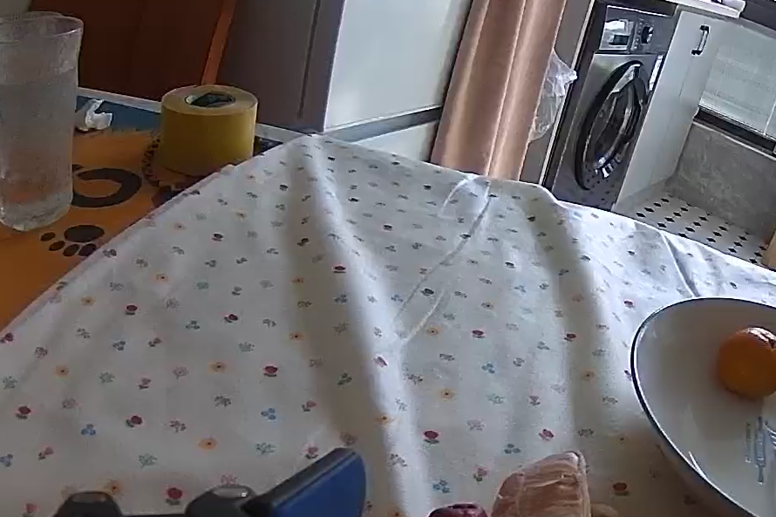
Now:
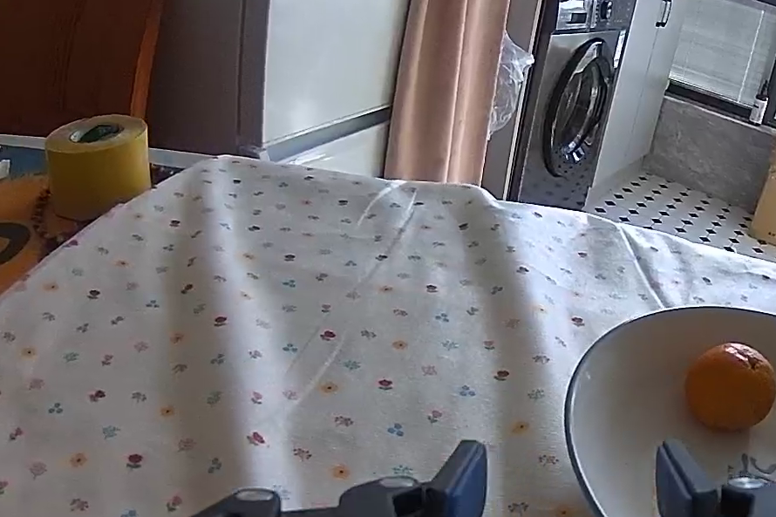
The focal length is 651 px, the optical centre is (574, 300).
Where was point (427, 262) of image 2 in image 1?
[504, 244]
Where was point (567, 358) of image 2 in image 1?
[621, 329]
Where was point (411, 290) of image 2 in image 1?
[493, 265]
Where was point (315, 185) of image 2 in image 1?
[401, 170]
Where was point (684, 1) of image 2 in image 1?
[720, 31]
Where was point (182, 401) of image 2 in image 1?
[309, 329]
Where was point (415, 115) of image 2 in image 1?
[463, 117]
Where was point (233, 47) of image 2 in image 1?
[304, 36]
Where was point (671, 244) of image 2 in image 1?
[704, 252]
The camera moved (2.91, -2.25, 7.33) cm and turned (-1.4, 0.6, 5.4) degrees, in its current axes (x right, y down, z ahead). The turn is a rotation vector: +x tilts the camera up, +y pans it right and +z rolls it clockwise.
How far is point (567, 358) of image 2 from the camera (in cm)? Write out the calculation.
In image 1: (621, 329)
Lens distortion: small
Without the rotation = (621, 329) rotated by (1.4, -0.6, -5.4) degrees = (616, 309)
Shift in x = 616 - 567 = 49 px
Pixels from centre = 616 - 574 = 42 px
Depth = (focal length * move right - pixels from centre * move ahead) / shift = (651 * 2.91 - 42 * 7.33) / 49 = (1894.41 - 307.86) / 49 = 1586.55 / 49 = 32.4 cm
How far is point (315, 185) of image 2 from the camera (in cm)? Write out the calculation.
In image 1: (401, 170)
Lens distortion: too large to triangulate
Depth by eye: about 43.4 cm
